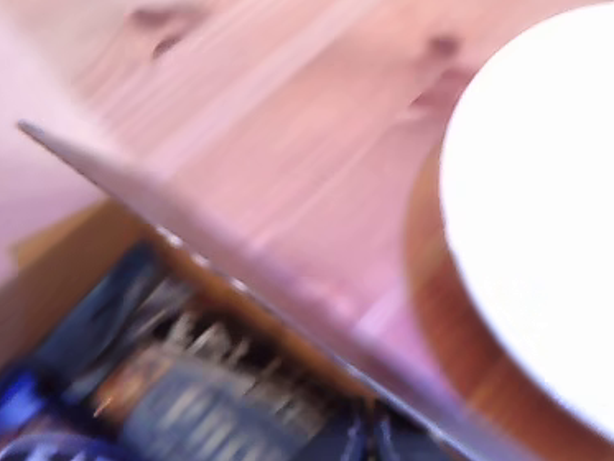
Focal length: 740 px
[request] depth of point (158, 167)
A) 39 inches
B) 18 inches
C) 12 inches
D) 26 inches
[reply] C
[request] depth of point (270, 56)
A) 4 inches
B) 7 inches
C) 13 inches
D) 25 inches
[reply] C
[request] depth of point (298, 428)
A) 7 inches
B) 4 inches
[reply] A
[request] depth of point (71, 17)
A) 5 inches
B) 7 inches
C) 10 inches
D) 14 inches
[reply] D
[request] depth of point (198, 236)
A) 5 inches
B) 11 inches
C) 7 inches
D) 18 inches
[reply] B
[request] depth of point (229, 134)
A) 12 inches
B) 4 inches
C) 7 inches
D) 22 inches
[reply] A
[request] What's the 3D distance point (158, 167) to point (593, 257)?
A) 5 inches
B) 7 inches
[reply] B
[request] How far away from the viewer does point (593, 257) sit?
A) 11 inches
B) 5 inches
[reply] A
